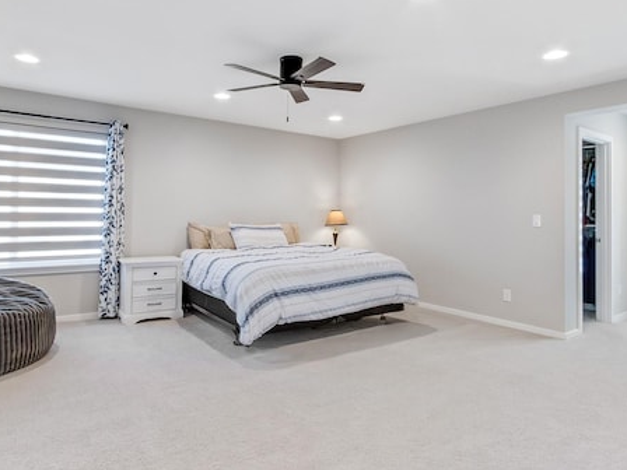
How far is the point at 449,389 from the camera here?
121 inches

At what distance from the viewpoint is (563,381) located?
3278 millimetres

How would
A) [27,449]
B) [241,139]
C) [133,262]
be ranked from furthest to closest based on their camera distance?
1. [241,139]
2. [133,262]
3. [27,449]

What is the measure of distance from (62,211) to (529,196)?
4.99 metres

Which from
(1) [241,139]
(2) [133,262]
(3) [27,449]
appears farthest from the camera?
(1) [241,139]

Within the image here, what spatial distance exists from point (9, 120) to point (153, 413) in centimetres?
344

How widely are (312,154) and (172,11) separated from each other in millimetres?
4256

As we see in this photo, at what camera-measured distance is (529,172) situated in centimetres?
463

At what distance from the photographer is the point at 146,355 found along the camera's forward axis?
364 centimetres

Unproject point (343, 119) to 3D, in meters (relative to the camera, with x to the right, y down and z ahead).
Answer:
(0.38, -1.50, 5.58)

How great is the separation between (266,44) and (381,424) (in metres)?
2.60

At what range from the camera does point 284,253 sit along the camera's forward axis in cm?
488

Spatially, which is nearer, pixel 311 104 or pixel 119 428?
pixel 119 428

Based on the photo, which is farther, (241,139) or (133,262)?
(241,139)

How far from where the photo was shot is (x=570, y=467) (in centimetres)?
217

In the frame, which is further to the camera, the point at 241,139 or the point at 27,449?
the point at 241,139

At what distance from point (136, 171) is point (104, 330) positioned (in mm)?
1852

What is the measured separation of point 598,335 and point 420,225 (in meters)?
2.23

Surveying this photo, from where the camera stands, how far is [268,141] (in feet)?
20.4

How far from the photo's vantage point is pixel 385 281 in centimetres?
452

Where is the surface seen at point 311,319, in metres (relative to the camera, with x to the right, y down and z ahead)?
(-0.02, 0.75, 3.94)

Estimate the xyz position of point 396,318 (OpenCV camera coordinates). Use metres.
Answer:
(0.94, 0.94, 5.09)

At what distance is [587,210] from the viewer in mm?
5629
